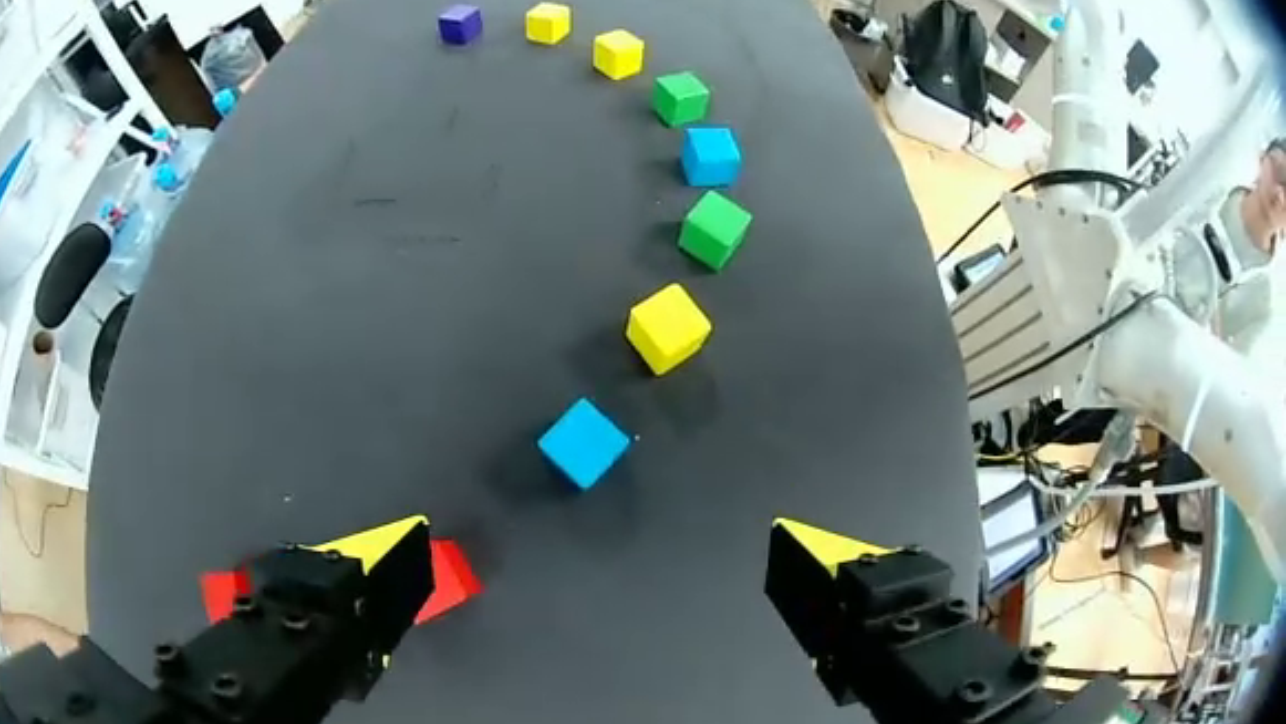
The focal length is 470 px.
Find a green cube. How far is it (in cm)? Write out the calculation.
Position in the image: (713, 229)
Edge pixels: (687, 213), (739, 247)
Size in pixels = √((739 − 687)² + (247 − 213)²) = 62 px
True size ≈ 3.5 cm
Distance from the camera = focal length × true size / size in pixels = 470 × 3.5 / 62 = 26.5 cm
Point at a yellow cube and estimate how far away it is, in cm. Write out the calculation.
Position in the image: (667, 331)
Edge pixels: (646, 299), (688, 357)
Size in pixels = √((688 − 646)² + (357 − 299)²) = 72 px
True size ≈ 3.5 cm
Distance from the camera = focal length × true size / size in pixels = 470 × 3.5 / 72 = 22.8 cm
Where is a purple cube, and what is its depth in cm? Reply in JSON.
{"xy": [457, 25], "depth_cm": 34.6}
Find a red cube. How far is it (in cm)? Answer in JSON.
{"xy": [448, 578], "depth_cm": 18.1}
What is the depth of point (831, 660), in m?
0.065
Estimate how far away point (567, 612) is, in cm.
20.3
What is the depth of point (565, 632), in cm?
19.9
